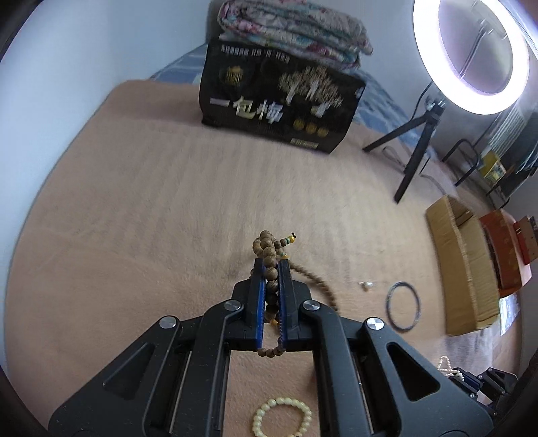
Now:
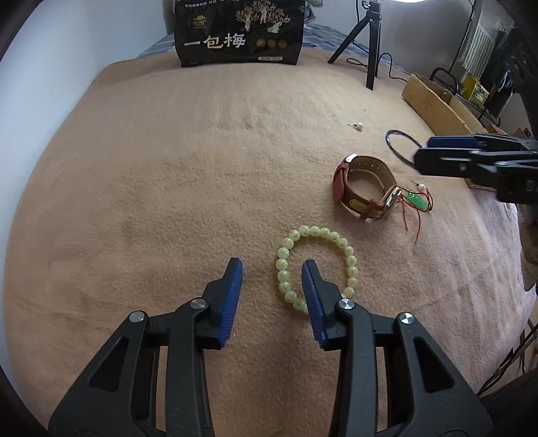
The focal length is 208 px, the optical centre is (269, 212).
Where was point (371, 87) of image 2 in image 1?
[397, 200]
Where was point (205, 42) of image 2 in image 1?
[235, 105]
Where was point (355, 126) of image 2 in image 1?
[363, 286]
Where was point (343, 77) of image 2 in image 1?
[375, 184]
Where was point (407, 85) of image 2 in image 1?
[435, 206]
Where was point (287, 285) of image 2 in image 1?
[259, 429]
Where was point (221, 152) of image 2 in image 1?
hidden
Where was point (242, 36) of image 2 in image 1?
[280, 108]
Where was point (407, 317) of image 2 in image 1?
on the gripper
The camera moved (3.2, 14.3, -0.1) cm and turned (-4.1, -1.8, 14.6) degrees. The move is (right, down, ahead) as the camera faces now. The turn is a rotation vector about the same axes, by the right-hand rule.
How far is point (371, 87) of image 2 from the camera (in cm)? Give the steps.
Match in image 1: (397, 200)
Lens distortion: too large to triangulate
Depth: about 31.9 cm
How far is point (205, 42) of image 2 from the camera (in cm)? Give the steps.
Match in image 1: (235, 105)
Lens distortion: too large to triangulate
Depth: about 26.7 cm
